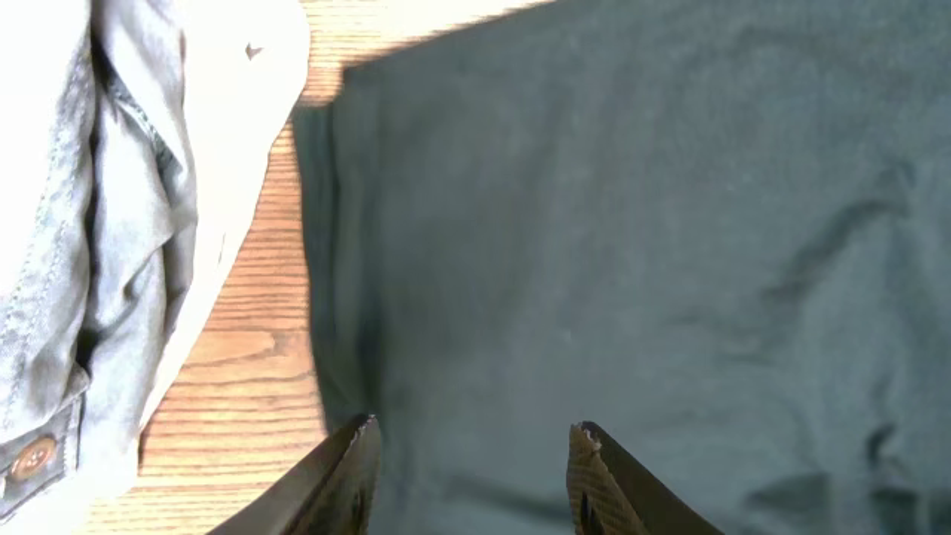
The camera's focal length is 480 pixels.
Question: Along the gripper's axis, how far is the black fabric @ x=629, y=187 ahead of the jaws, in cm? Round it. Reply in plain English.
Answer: Close to 17 centimetres.

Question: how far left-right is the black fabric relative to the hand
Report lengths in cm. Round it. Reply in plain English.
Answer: It's 8 centimetres to the right.

